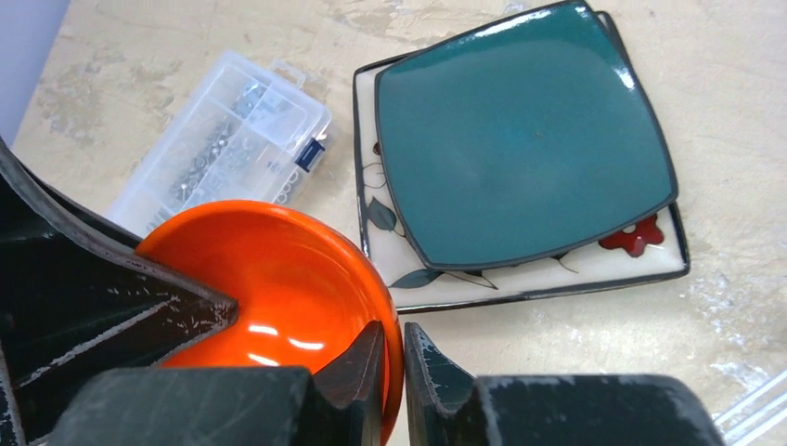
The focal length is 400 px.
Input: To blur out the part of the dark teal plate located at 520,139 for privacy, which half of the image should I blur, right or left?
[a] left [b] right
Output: b
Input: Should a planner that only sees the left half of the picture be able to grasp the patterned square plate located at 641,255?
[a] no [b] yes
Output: a
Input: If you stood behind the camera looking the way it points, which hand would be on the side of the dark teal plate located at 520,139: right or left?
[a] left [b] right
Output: b
